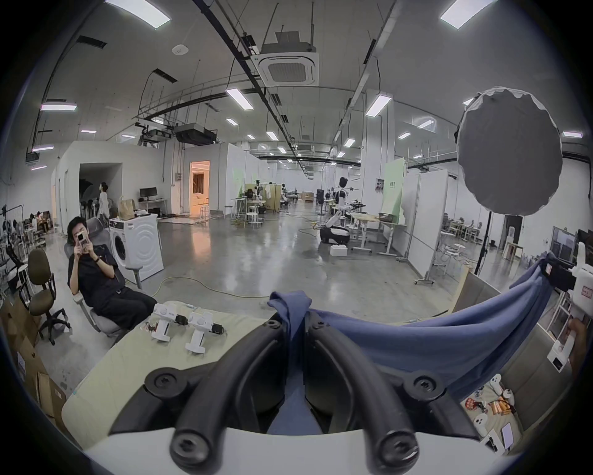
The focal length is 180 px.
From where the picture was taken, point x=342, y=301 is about 193.2 centimetres away.
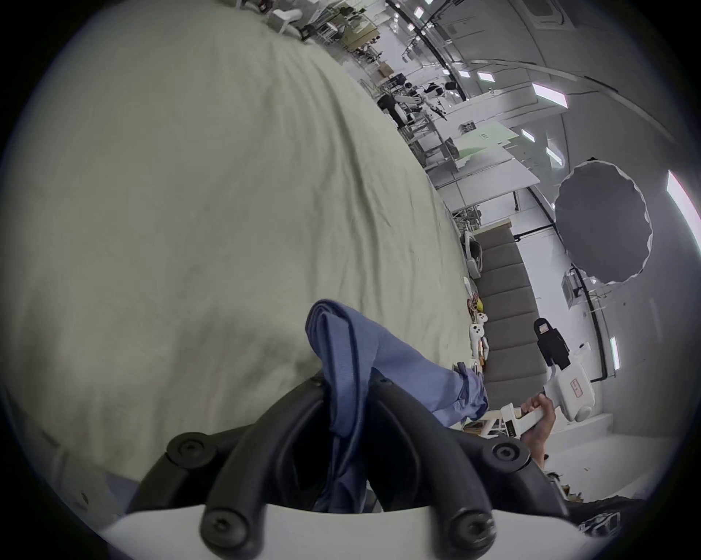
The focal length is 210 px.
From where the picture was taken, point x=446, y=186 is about 317.8 centimetres away.
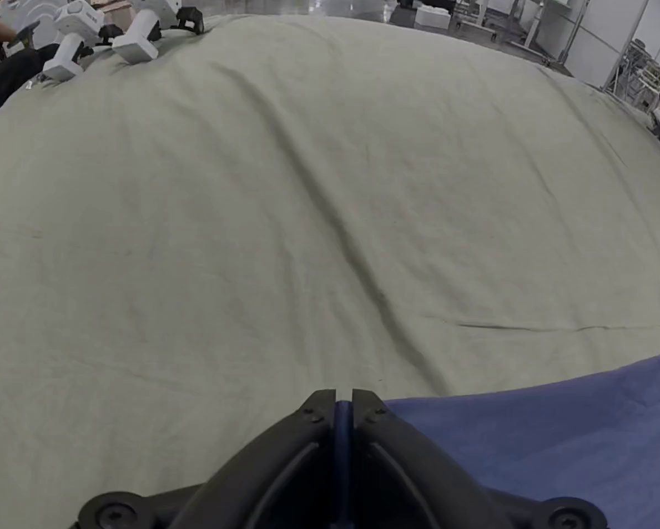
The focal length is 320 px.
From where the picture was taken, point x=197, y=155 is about 27.8 centimetres away.
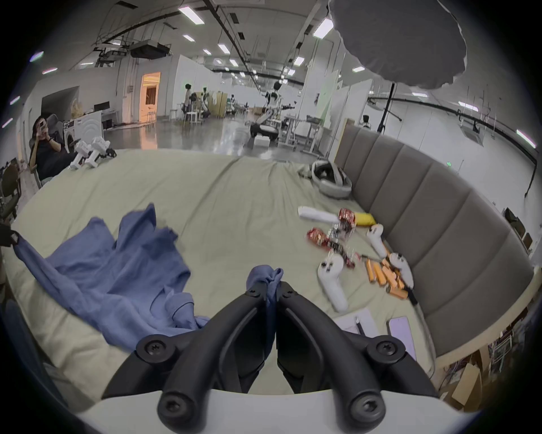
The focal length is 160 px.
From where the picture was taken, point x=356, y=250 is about 44.1 centimetres away.
